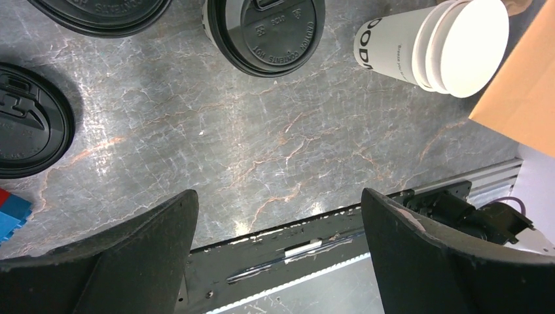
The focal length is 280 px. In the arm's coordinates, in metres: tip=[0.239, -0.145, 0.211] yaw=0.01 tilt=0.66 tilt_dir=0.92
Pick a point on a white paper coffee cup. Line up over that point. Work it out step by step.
White paper coffee cup: pixel (386, 35)
Where the gripper would land: (202, 114)
Offset right in the image ~ 0.197 m
Offset up in the image ~ 0.082 m
Image right, in the arm's axes = (cos(yaw), sin(yaw)) = (cos(0.01), sin(0.01)) = (1.000, 0.010)
Image up, in the arm's axes = (-sin(yaw), cos(yaw)) = (-0.010, 1.000)
Move = offset right * image right + offset up * image up = 0.197 * (1.000, 0.010) + 0.082 * (-0.010, 1.000) = (0.196, 0.084) m
Goal = tip + move = (0.239, -0.145) + (0.196, 0.084) = (0.435, -0.061) m
Length of the move = sqrt(0.196**2 + 0.084**2) = 0.213 m
Lined up before the move (within 0.02 m)? 0.213 >= 0.02, so no
